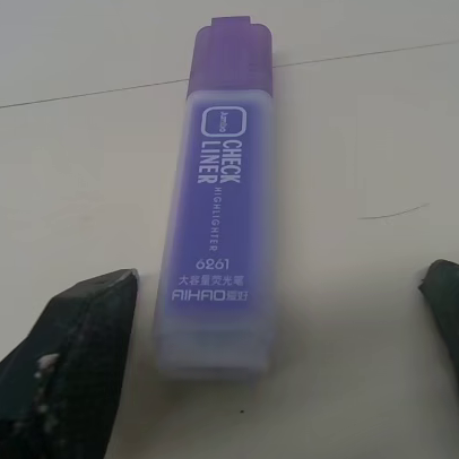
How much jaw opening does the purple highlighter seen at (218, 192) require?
The width across the purple highlighter seen at (218, 192) works out to 23 millimeters.
